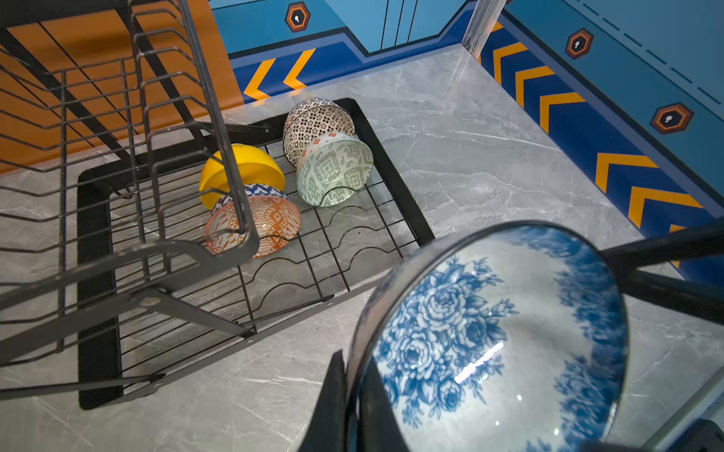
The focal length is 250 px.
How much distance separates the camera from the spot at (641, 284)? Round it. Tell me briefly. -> 0.11 m.
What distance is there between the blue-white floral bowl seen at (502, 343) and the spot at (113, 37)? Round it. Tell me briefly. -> 0.57 m
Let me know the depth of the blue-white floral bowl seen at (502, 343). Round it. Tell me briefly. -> 0.13 m.
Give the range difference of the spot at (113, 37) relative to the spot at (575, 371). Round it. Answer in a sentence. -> It's 0.25 m deeper.
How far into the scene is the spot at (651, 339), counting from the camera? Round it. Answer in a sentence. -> I'd estimate 0.37 m.
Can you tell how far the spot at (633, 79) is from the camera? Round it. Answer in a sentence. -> Its depth is about 0.43 m.
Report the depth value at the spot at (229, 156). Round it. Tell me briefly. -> About 0.15 m.
